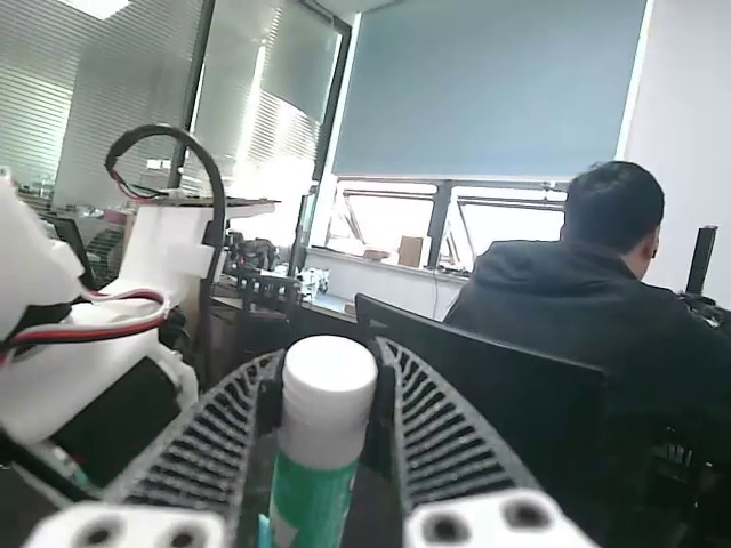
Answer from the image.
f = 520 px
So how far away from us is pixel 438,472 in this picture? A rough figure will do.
9 cm

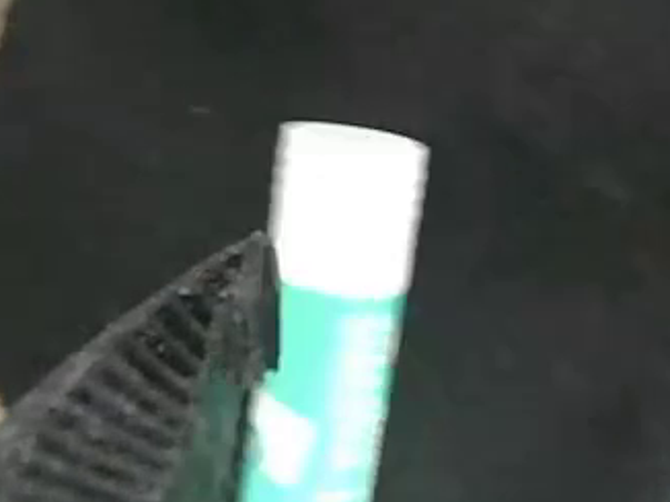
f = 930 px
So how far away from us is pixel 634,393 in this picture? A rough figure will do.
15 cm

